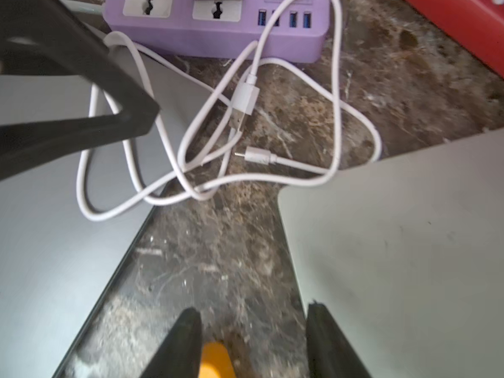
**Question:** What's the sideways correction so the jaws line up with the silver laptop near (471, 254)?
**Answer:** That's 133 millimetres to the right.

**Question:** How should the jaws travel relative to themselves to get to the purple power strip near (176, 34)?
**Answer:** 56 millimetres to the left, 71 millimetres up and 154 millimetres forward, relative to the hand.

**Question:** If the end effector travels 50 millimetres straight along where it's pointed, does it stop short of the silver laptop near (471, 254)?
**Answer:** yes

